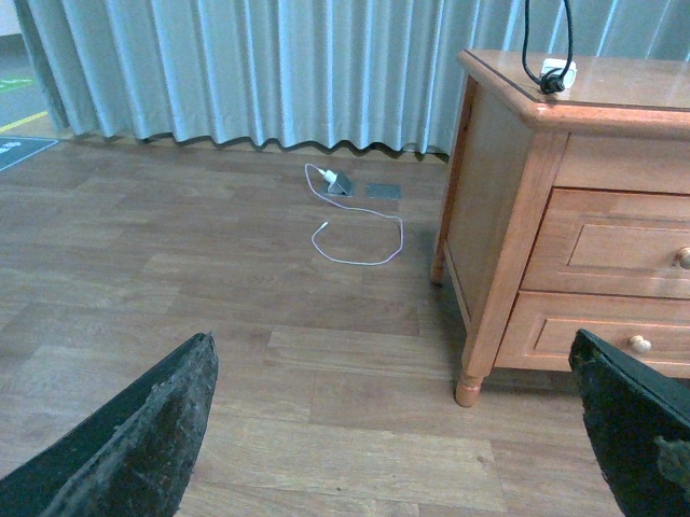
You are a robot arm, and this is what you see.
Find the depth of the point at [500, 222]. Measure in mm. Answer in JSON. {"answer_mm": 546}
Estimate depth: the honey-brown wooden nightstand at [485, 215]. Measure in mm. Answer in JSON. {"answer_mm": 634}
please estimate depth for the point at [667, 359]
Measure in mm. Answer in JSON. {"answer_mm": 633}
